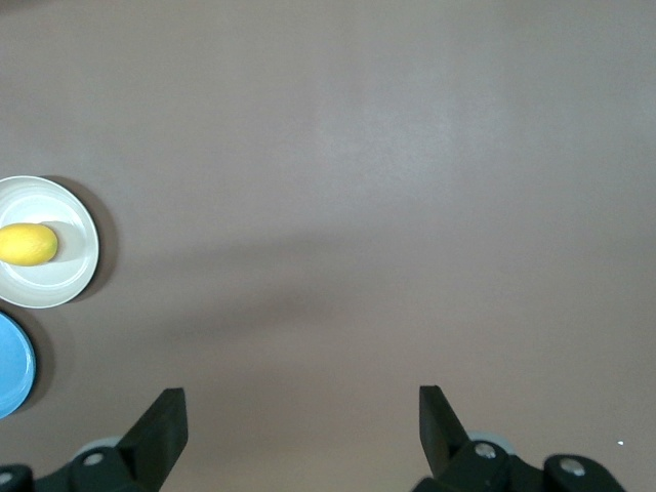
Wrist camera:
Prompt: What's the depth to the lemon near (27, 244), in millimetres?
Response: about 538 millimetres

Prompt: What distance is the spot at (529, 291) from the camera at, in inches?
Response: about 23.5 inches

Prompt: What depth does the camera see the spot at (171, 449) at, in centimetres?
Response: about 13.5 centimetres

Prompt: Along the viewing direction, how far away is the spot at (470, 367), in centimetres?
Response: about 61.4 centimetres

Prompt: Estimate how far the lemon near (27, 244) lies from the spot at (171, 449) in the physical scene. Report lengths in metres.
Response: about 0.546 metres

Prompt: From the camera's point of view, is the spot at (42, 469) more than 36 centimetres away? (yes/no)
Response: yes

